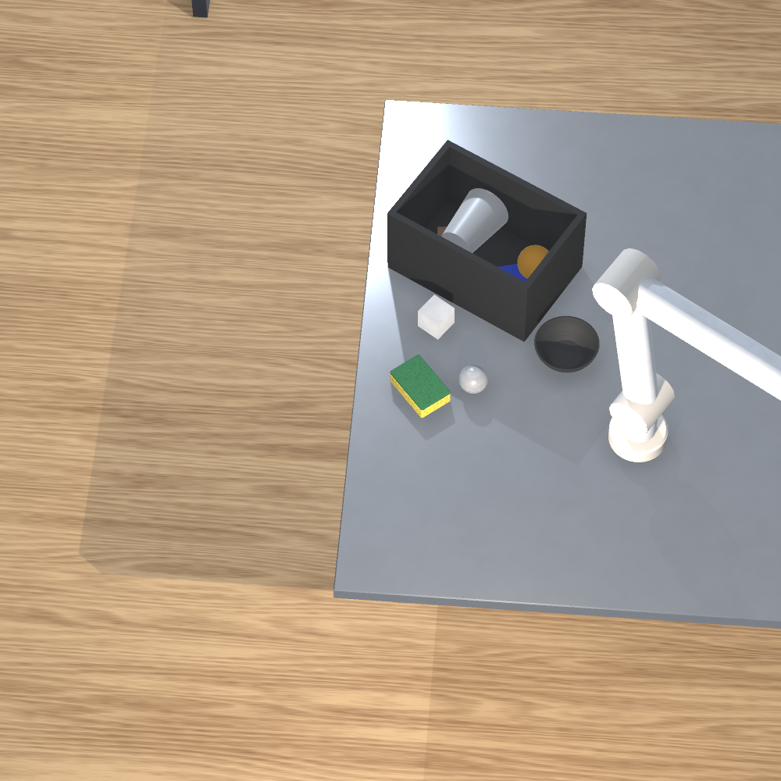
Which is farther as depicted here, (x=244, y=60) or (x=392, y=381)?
(x=244, y=60)

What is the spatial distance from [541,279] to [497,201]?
0.681ft

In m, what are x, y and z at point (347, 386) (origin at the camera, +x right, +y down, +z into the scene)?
(-0.093, -0.008, 6.164)

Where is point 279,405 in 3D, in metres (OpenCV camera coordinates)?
(-0.235, 0.032, 6.140)

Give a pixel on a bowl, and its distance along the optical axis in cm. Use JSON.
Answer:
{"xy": [566, 344], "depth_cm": 524.8}

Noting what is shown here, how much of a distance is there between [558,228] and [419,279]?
0.894 ft

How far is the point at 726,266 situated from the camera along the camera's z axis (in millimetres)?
5342

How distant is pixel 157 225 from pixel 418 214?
122.1 centimetres

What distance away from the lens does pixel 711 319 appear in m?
4.733

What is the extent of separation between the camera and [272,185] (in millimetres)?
6450

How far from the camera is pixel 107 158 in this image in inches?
255.62

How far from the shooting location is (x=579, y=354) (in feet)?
17.176

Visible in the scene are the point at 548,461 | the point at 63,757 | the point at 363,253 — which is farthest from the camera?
the point at 363,253

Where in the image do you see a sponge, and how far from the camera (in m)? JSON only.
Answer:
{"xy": [420, 386], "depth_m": 5.169}

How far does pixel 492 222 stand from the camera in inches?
207.65

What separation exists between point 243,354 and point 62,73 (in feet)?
2.914

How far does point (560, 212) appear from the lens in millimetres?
5228

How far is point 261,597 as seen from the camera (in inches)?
232.01

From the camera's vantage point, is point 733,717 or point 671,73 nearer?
point 733,717
